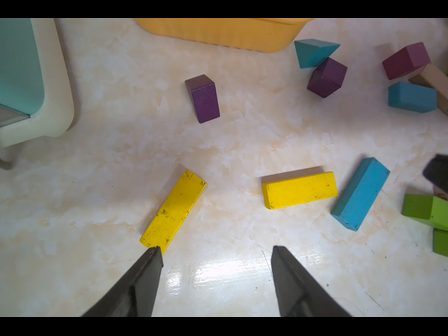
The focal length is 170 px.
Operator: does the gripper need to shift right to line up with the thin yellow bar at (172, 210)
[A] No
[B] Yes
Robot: A
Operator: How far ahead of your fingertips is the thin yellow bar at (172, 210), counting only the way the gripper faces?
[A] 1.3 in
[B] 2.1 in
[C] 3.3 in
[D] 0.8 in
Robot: C
